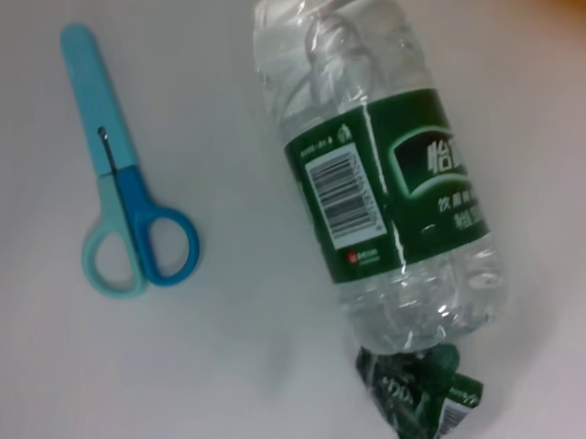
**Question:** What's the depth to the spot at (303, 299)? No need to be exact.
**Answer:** About 23 centimeters from the camera.

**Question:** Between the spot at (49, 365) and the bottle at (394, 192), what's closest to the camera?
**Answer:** The bottle at (394, 192) is nearer the lens.

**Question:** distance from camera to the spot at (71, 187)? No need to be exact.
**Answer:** Roughly 25 centimeters.

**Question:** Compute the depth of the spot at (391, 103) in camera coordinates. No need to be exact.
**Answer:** 18 centimeters, roughly.

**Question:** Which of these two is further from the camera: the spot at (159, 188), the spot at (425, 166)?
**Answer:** That's the spot at (159, 188).

